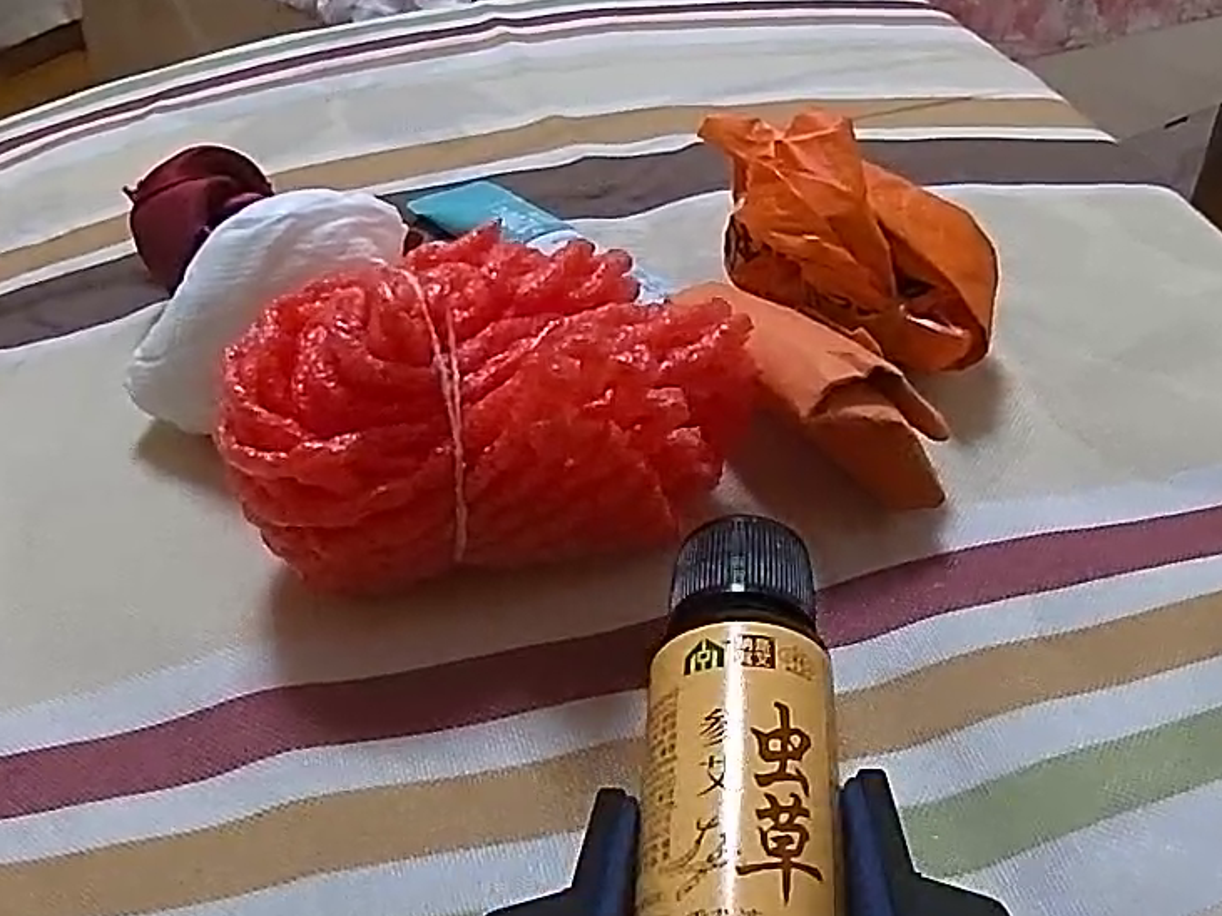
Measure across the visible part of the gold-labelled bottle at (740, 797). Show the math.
True size ≈ 2.2 cm
Edges: (641, 792), (838, 803)
Apparent size = √((838 − 641)² + (803 − 792)²) = 197 px
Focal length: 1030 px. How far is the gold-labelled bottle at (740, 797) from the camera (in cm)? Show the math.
Distance = focal length × true size / apparent size = 1030 × 2.2 / 197 = 11.5 cm
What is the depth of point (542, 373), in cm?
14.0
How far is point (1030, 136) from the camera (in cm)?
29.3
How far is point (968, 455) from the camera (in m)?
0.19
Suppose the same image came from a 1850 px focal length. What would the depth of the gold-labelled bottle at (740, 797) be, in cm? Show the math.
Distance = focal length × true size / apparent size = 1850 × 2.2 / 197 = 20.7 cm
